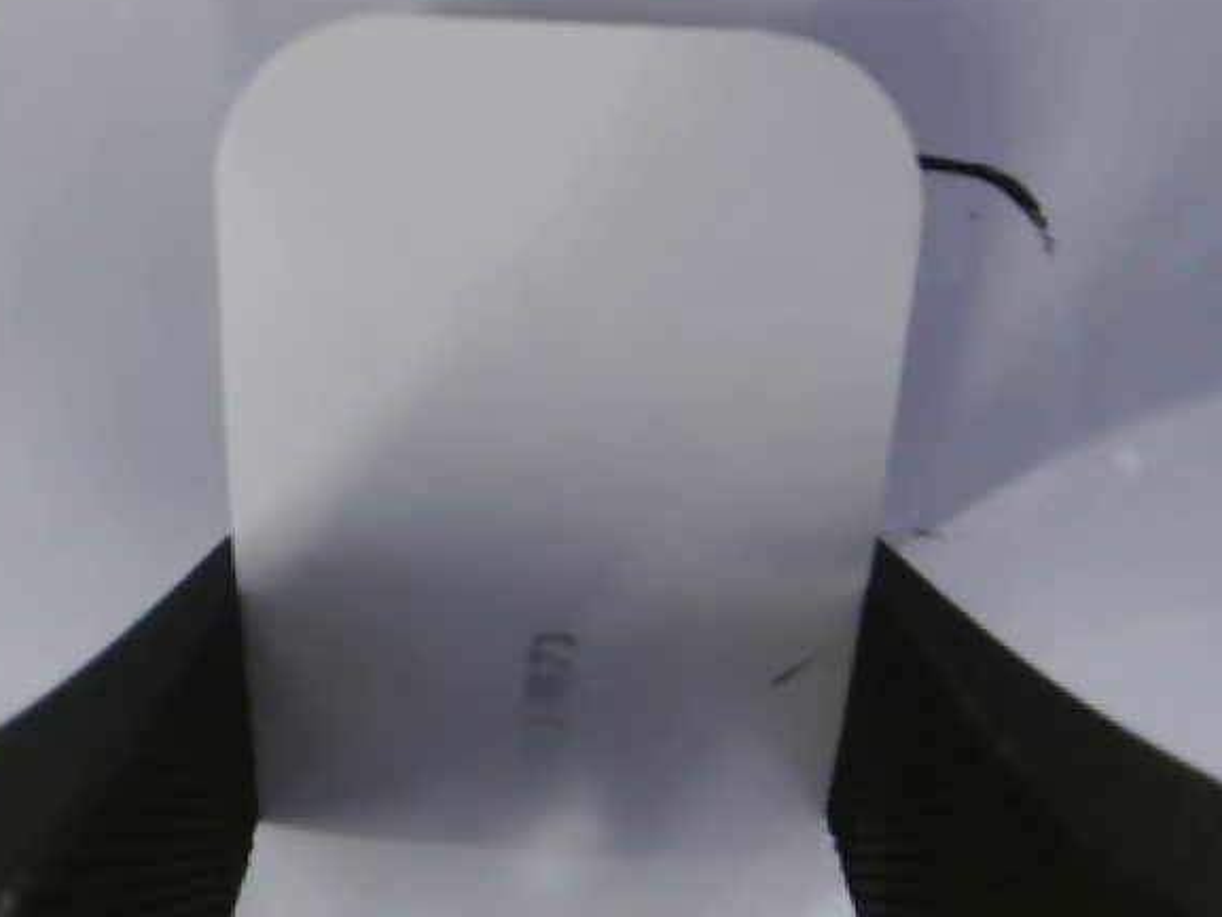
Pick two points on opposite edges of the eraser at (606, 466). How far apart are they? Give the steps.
Actual span ≈ 6.1 cm
Endpoints: (229, 466), (886, 466)
Span in the image = 886 - 229 = 657 px
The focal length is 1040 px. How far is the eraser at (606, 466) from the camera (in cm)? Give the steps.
Depth = focal length * actual span / span in the image = 1040 * 6.1 / 657 = 9.7 cm
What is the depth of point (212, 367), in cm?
13.3
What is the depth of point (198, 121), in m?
0.12
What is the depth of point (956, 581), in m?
0.14
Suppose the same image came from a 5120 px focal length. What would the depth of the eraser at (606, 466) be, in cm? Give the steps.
Depth = focal length * actual span / span in the image = 5120 * 6.1 / 657 = 47.5 cm
